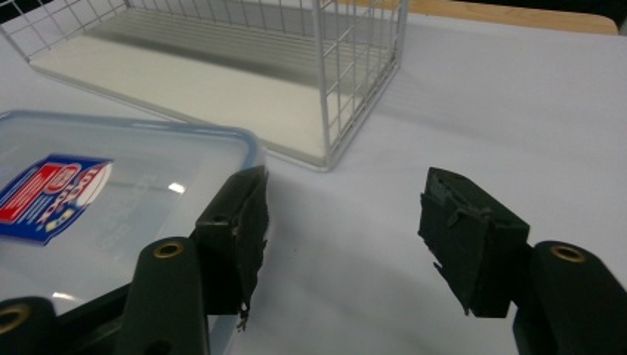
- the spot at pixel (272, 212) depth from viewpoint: 23 centimeters
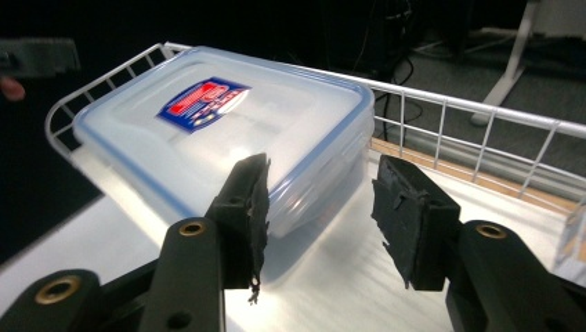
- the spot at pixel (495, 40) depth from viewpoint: 172 centimeters
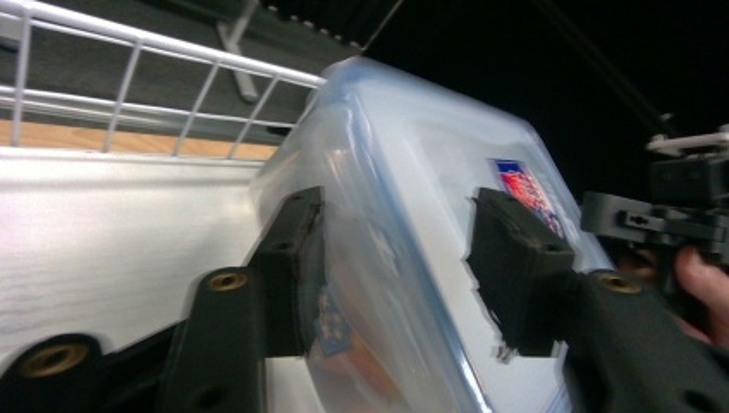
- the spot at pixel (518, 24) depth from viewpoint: 109 centimeters
